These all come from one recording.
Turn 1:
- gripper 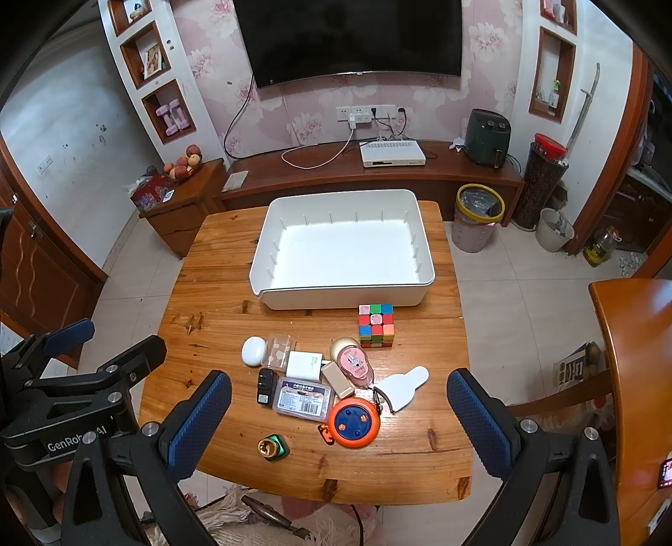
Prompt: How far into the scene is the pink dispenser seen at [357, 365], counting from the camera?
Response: 39.2 cm

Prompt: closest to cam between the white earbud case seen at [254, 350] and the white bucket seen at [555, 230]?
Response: the white earbud case

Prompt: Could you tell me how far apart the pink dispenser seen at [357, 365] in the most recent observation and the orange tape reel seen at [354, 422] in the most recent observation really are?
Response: 9.0 cm

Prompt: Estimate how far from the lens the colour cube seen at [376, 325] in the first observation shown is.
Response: 39.6 cm

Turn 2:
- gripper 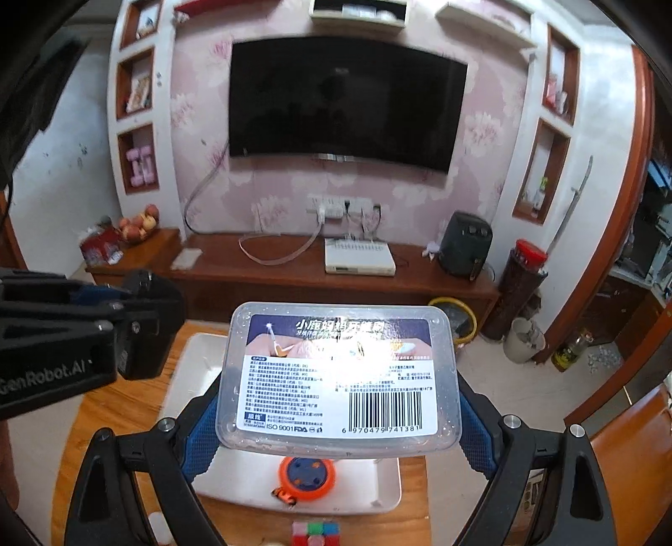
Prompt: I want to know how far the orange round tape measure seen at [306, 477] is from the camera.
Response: 27.4 cm

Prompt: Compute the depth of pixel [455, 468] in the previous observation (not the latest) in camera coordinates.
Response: 31.1 cm

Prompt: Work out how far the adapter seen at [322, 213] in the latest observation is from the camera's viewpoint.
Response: 125.1 cm

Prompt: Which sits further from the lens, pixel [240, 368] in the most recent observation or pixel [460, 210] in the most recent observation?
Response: pixel [460, 210] in the most recent observation

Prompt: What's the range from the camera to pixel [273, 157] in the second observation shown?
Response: 110.3 cm

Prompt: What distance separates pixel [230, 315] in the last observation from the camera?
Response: 127.4 cm

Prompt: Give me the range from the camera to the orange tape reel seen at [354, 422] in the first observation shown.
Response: 33.7 cm

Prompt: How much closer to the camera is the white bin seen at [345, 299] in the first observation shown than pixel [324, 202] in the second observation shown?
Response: 83.1 cm

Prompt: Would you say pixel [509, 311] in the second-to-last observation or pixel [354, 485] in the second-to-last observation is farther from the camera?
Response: pixel [509, 311] in the second-to-last observation

